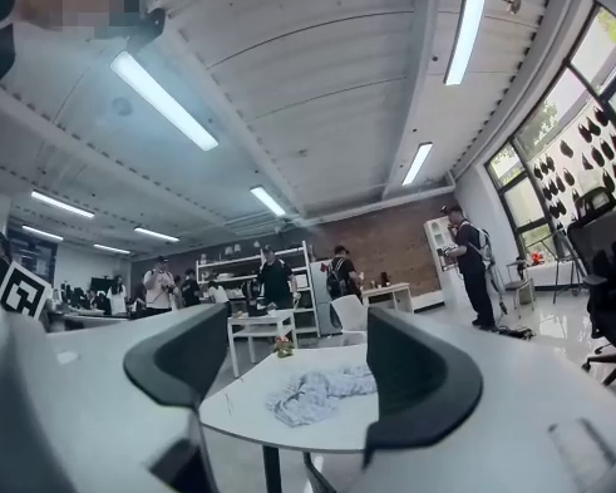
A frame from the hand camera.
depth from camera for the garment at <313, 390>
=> 0.59 meters
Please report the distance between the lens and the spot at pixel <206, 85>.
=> 1.10 meters
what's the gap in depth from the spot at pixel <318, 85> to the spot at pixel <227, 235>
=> 3.26 meters
